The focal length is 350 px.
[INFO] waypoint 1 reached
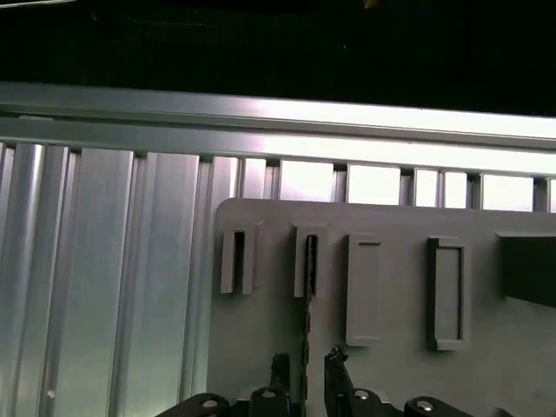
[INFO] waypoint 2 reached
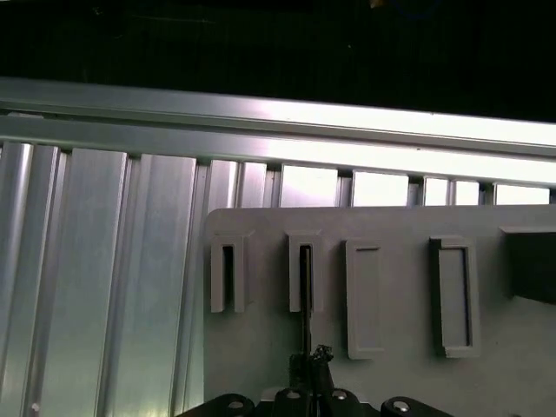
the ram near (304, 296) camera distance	17.0 cm
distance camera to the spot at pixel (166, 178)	18.8 cm
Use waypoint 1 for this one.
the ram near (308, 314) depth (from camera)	18.0 cm
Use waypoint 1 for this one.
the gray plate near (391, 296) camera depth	19.1 cm
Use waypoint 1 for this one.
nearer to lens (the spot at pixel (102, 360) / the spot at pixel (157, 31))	the spot at pixel (102, 360)
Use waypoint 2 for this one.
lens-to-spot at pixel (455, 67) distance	98.6 cm
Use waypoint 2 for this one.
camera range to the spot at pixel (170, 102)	18.8 cm
